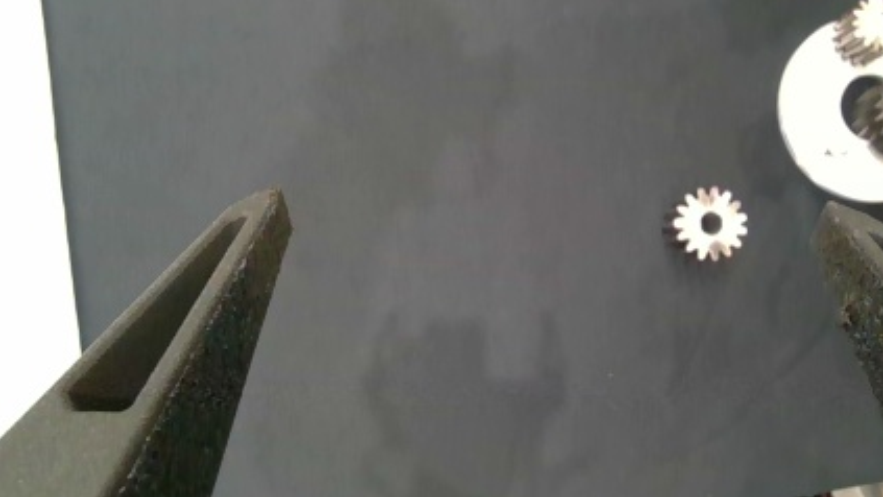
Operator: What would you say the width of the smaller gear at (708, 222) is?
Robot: 4.9 centimeters
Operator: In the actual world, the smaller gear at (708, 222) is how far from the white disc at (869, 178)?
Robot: 13.7 centimeters
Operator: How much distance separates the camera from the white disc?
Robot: 49.9 centimeters
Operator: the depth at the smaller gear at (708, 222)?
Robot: 46.9 centimeters
